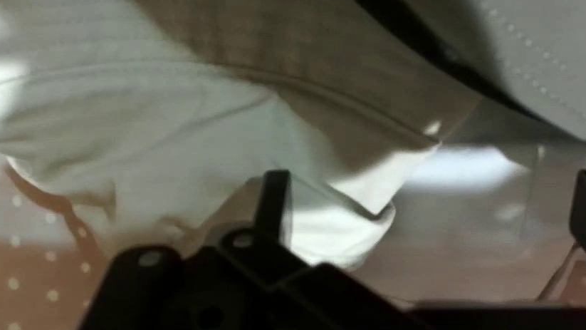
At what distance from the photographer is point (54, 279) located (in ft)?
0.72

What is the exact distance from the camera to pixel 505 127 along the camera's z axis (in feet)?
0.60

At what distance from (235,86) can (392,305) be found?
0.11 metres

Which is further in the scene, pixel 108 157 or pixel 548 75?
pixel 108 157

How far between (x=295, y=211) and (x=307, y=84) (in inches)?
1.75

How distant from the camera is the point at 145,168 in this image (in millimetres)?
181

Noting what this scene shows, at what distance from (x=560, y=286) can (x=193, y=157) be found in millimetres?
187

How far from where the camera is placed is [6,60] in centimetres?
17.0

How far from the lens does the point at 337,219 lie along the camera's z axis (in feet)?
0.62

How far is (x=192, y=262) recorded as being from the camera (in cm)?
11.8

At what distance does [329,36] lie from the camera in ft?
0.57

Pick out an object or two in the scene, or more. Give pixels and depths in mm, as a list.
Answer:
- green hat (148, 122): 180 mm

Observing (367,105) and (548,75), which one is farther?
(367,105)

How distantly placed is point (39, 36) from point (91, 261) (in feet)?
0.34

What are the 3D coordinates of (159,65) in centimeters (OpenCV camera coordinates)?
(-4.4, -3.3, 17.7)

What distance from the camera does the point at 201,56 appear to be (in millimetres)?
178

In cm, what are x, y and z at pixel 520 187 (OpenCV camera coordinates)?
(8.6, 0.8, 19.1)
